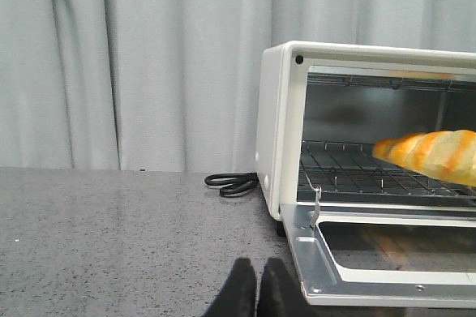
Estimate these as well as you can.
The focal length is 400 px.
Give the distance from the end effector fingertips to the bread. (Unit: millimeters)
352 mm
